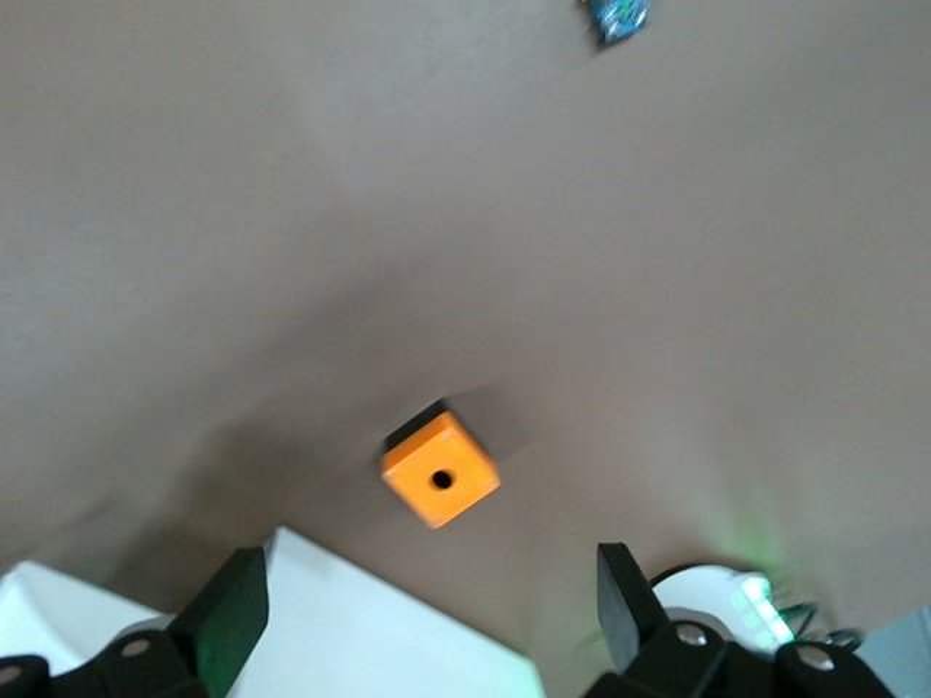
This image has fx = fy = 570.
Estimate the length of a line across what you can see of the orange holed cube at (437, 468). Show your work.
True size: about 10.0 cm
Edges: (402, 426), (469, 506)
Size in the image = sqrt((469 - 402)^2 + (506 - 426)^2) = 104 px
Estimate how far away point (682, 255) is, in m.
0.52
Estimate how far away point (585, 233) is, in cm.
50.3
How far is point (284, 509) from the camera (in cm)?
56.2
